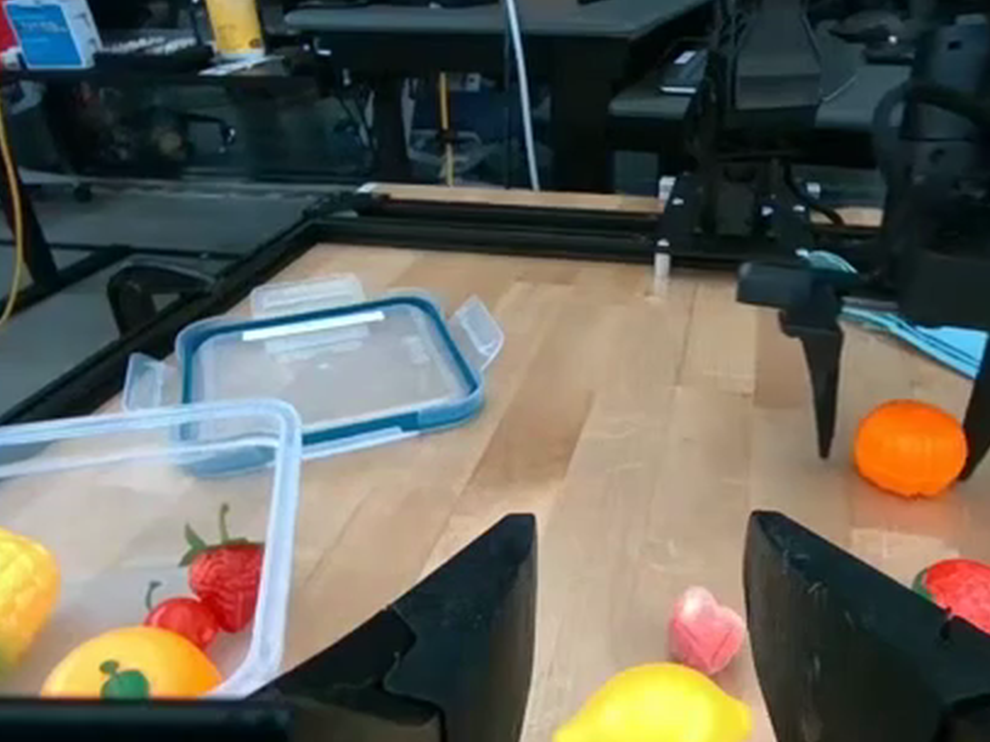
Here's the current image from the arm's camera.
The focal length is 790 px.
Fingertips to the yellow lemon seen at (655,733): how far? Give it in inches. 5.9 in
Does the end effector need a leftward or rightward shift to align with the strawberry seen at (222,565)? Left
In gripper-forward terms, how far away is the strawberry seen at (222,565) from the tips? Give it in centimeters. 17.6 cm
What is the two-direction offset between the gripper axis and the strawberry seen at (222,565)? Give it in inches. Left by 5.9 in, then down by 4.2 in
